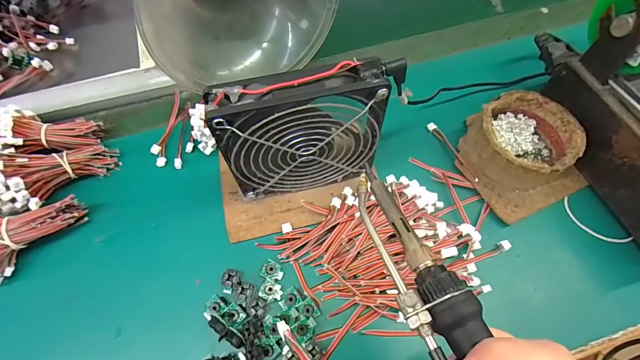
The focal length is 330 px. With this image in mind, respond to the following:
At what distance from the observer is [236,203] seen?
0.996 ft

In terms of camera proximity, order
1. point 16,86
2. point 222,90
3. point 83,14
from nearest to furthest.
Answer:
point 222,90 < point 16,86 < point 83,14

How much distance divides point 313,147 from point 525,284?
0.206 m

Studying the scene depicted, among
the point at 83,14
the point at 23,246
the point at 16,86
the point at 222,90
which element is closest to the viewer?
the point at 222,90

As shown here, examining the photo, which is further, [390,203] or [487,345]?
[390,203]

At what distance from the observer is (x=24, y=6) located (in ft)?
1.434

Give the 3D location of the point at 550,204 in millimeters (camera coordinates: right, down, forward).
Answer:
(205, 22, 293)

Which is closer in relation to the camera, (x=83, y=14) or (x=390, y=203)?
(x=390, y=203)

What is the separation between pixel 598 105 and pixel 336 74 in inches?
8.99

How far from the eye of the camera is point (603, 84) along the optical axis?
10.78 inches

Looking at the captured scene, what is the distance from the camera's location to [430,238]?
10.88 inches

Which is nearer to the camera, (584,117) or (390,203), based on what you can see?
(390,203)

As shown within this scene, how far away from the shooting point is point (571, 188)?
0.996ft

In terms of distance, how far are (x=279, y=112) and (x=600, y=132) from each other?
0.271 metres

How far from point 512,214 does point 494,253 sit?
0.130 feet

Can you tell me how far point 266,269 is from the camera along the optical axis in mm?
268

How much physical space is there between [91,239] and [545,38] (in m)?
0.469

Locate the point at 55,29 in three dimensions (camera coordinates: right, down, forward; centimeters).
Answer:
(-32.7, -18.6, 41.0)

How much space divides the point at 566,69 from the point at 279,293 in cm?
31.3

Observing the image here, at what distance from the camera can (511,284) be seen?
0.273 metres

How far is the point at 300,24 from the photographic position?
33.8 centimetres

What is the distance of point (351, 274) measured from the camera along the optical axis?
267 millimetres

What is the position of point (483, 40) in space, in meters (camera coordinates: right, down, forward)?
(0.200, -0.172, 0.407)
